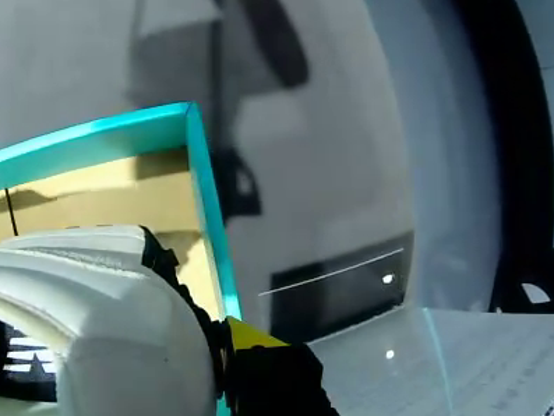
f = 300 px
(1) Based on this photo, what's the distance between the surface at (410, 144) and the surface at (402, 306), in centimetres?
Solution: It's about 22.8 centimetres.
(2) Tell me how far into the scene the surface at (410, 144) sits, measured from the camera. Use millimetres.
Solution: It's roughly 374 millimetres from the lens.
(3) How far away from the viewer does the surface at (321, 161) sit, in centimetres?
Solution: Roughly 33.3 centimetres from the viewpoint.
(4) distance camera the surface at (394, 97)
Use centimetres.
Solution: Somewhere near 36.1 centimetres.
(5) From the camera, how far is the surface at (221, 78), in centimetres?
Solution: I'd say 29.1 centimetres.
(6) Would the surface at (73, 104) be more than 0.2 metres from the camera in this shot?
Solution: Yep
